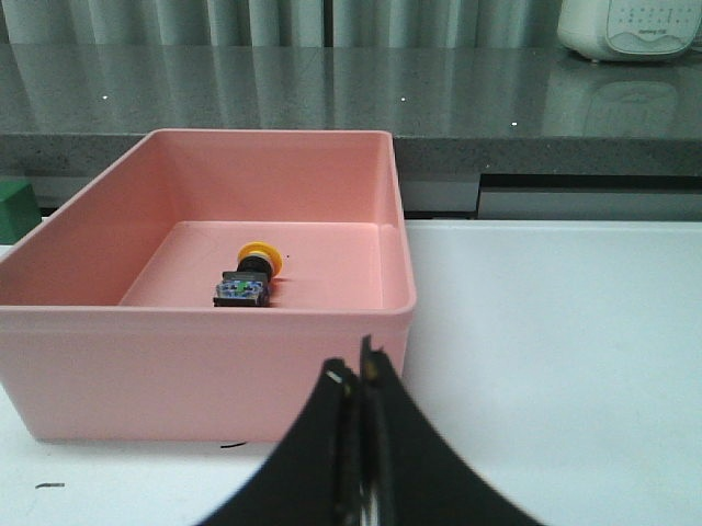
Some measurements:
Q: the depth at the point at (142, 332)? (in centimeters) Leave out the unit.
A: 27.8
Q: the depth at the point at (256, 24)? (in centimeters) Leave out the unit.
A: 109.1
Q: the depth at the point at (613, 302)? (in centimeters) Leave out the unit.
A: 45.7
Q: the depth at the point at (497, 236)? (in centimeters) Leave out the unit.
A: 56.1
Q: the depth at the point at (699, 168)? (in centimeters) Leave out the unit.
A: 55.5
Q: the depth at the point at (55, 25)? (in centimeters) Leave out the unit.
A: 112.0
